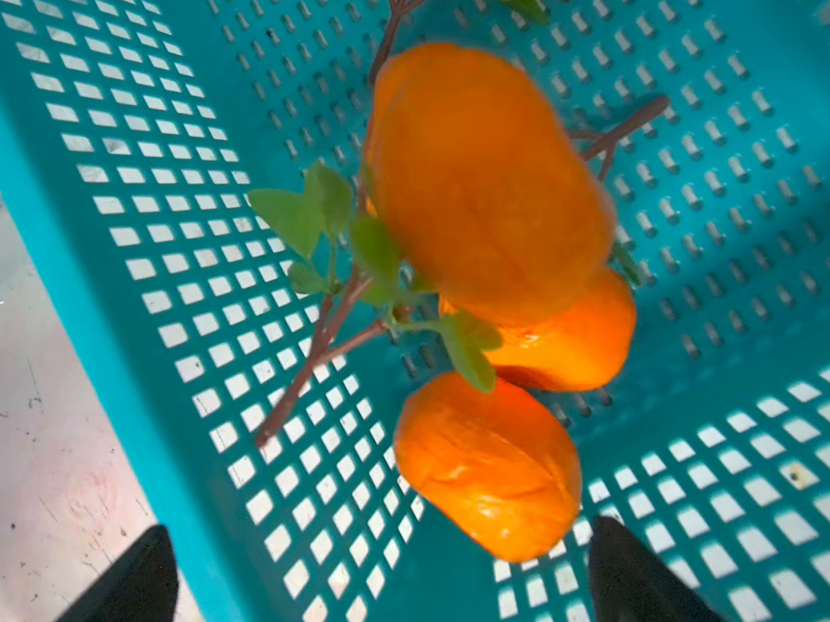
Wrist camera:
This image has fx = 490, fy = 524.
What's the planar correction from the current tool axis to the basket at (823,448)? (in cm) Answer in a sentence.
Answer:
Move the gripper 13.7 centimeters to the right and 2.5 centimeters down.
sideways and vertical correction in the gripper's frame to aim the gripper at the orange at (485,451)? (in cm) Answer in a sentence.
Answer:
Move the gripper 3.4 centimeters to the right and 2.2 centimeters down.
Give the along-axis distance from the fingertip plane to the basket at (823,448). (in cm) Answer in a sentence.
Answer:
Depth-wise, along the approach, the basket at (823,448) lies in front of the fingers by 4.7 centimeters.
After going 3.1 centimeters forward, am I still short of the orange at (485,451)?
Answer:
yep
